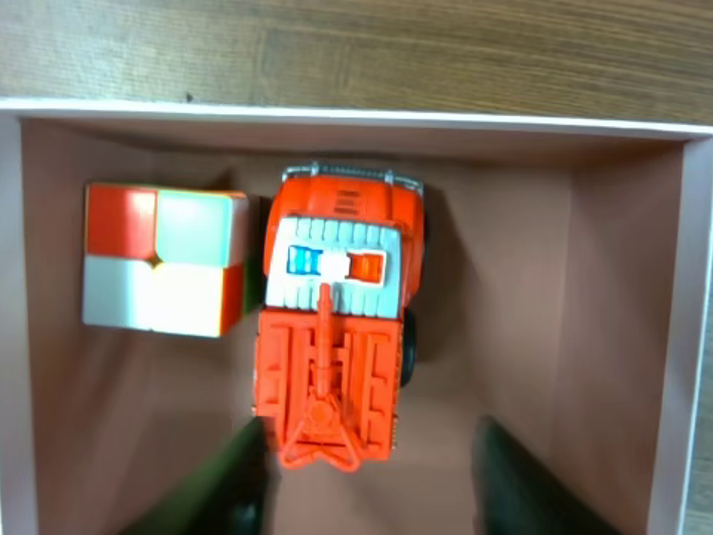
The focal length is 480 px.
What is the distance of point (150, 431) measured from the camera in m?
0.229

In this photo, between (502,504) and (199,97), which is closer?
(502,504)

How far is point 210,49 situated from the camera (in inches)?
8.22

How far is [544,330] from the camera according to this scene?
0.214 metres

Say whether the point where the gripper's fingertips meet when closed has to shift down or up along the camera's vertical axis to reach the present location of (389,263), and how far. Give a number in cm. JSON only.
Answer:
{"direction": "up", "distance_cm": 3.5}

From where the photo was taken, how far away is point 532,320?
0.701ft

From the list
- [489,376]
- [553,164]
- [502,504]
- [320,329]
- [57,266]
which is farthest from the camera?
[489,376]

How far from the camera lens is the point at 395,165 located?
0.208m

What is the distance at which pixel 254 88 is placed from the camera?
210mm

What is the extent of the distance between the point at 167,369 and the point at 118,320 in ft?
0.204

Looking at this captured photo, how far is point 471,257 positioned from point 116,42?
18.0 centimetres

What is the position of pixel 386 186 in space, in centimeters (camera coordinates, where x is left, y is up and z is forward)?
(-1.0, 2.7, 16.2)

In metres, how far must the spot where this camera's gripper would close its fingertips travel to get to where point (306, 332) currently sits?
0.050

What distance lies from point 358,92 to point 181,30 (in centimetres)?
8.0

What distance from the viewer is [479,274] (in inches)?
8.37

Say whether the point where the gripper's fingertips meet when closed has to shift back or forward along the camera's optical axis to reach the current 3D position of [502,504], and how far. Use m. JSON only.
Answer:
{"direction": "back", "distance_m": 0.021}

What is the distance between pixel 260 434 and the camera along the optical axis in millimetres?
88

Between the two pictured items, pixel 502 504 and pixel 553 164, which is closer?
pixel 502 504

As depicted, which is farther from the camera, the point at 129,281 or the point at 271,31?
the point at 271,31

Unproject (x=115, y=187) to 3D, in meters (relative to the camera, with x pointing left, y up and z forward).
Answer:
(0.081, 0.027, 0.166)

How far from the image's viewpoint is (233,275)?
0.176 meters

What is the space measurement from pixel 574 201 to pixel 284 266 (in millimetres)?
135

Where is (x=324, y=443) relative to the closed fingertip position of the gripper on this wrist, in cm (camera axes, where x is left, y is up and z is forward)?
(1.3, -1.7, 4.4)

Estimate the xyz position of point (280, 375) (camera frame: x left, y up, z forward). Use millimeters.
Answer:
(22, -31, 140)

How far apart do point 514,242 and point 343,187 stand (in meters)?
0.092

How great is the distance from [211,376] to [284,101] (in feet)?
0.419

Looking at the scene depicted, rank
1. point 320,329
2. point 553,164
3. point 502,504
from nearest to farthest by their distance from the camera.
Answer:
point 502,504 → point 320,329 → point 553,164
